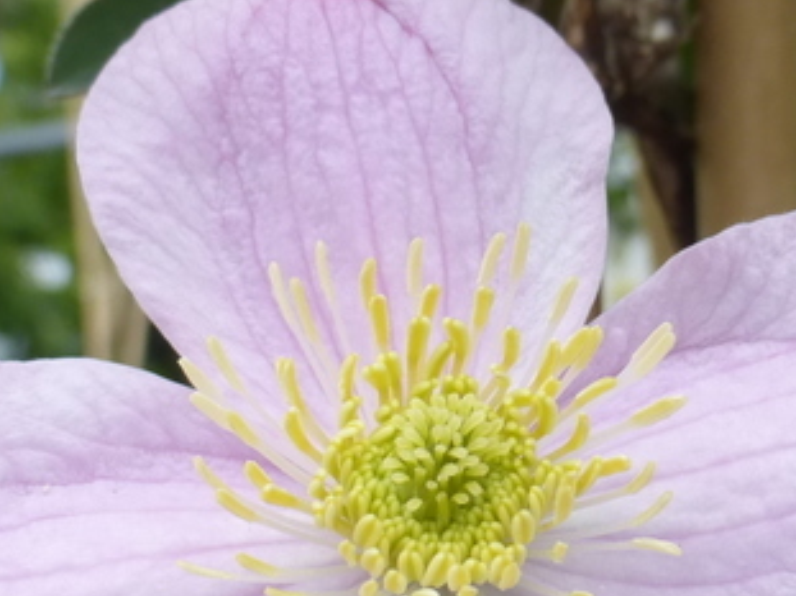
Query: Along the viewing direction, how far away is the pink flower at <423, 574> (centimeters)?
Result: roughly 10.3 centimeters
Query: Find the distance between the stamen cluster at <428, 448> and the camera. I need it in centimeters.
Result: roughly 10.5 centimeters
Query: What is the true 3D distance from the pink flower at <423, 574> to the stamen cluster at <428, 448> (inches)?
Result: roughly 0.3 inches
